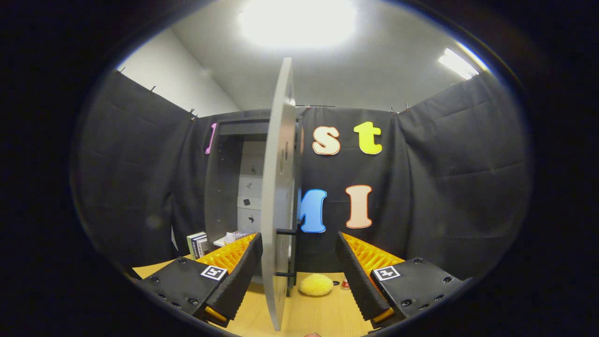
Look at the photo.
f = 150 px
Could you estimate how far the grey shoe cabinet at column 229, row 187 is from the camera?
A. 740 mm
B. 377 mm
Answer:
A. 740 mm
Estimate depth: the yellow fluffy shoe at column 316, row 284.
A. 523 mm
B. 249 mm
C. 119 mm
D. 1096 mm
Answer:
A. 523 mm
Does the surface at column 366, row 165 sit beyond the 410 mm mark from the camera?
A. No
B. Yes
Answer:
B. Yes
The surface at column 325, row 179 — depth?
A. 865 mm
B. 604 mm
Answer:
A. 865 mm
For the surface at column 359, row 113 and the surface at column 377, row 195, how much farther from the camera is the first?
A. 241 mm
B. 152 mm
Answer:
B. 152 mm
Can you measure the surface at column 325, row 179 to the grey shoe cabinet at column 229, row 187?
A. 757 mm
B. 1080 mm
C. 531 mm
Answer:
C. 531 mm
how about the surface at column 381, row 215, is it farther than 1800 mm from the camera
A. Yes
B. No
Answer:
B. No
